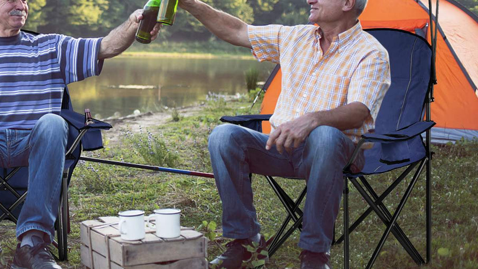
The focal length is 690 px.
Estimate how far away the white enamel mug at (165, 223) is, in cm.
215.8
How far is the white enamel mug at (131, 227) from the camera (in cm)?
212.5
